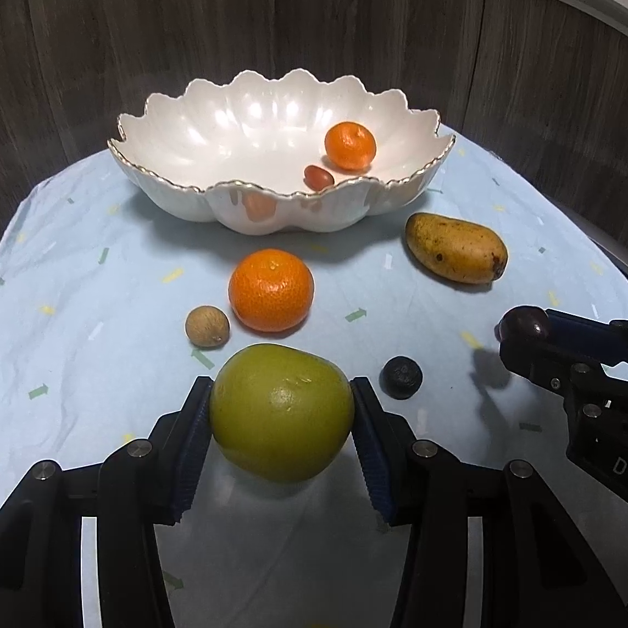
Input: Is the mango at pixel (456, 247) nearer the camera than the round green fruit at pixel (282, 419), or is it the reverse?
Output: the round green fruit
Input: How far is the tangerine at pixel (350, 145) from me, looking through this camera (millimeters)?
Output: roughly 262 millimeters
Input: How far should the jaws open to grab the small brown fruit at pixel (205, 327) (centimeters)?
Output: roughly 2.3 centimeters
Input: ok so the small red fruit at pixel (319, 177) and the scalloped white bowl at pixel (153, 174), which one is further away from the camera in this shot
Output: the small red fruit
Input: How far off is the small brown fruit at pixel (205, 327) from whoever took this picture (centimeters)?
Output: roughly 16.6 centimeters
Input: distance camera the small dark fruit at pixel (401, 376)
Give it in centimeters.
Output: roughly 15.3 centimeters
